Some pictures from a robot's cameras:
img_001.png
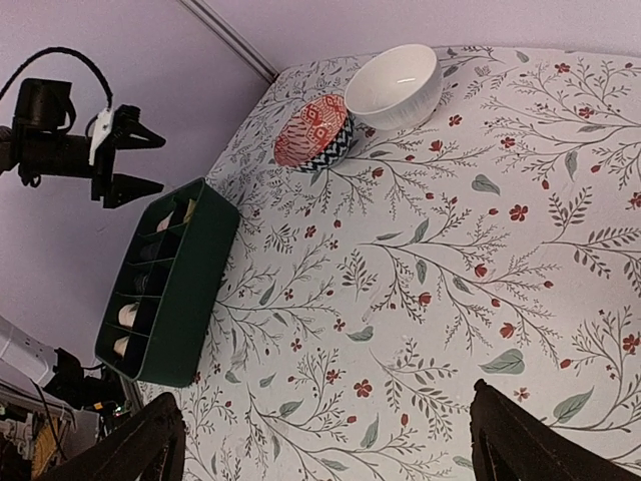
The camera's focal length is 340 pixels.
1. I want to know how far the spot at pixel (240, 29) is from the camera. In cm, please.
65.8
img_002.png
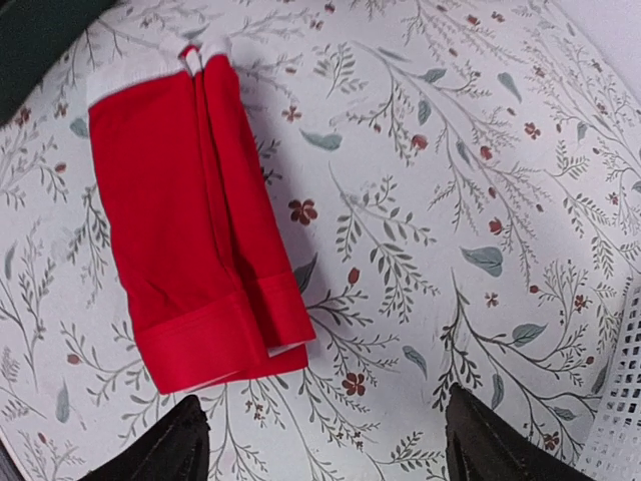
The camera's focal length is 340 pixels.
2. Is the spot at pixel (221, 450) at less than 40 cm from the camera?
yes
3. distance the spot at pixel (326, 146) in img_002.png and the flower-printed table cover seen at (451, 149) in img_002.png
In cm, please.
8.8
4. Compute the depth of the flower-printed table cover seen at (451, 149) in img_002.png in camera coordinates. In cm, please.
22.1
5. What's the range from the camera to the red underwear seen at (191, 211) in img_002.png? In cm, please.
16.0
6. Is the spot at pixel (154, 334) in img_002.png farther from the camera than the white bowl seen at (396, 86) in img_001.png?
no
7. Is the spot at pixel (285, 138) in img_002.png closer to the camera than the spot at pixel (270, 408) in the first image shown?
yes
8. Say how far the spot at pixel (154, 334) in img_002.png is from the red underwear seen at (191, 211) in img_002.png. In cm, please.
6.4
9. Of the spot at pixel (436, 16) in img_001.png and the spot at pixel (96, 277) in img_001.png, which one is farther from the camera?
spot at pixel (96, 277) in img_001.png
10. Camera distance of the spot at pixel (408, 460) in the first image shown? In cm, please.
21.9
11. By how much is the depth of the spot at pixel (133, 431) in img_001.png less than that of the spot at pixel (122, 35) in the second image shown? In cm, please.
15.5
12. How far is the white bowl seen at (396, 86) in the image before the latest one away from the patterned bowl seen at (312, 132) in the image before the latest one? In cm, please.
13.5
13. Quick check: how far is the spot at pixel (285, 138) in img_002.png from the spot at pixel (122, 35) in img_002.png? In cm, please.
18.5
